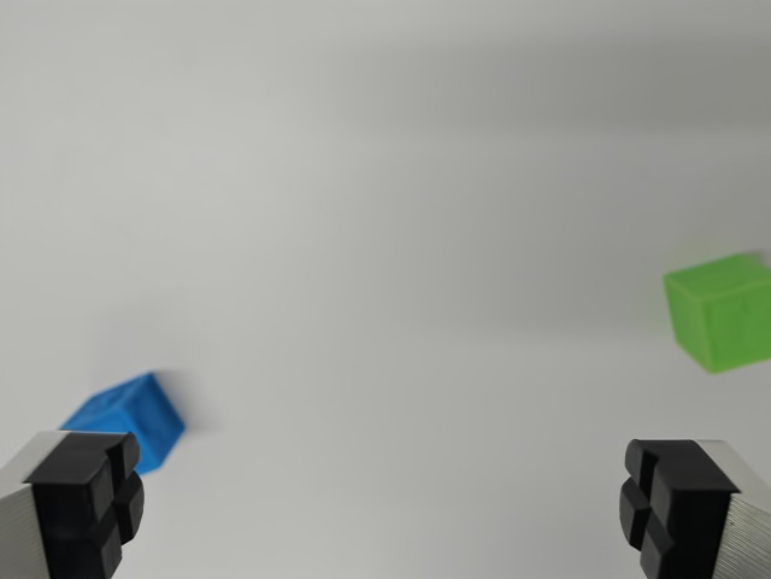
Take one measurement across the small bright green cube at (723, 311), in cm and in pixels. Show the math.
True size ~ 7.2 cm
Opposite edges: (713, 261), (736, 367)
Size in pixels = sqrt((736 - 713)**2 + (367 - 261)**2) = 108 px
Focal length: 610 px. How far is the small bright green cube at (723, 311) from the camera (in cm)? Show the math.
Depth = focal length * true size / size in pixels = 610 * 7.2 / 108 = 40.7 cm
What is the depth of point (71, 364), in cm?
45.6
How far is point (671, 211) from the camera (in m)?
0.413
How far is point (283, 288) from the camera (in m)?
0.434
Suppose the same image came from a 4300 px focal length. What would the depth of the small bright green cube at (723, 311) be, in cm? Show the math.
Depth = focal length * true size / size in pixels = 4300 * 7.2 / 108 = 286.7 cm
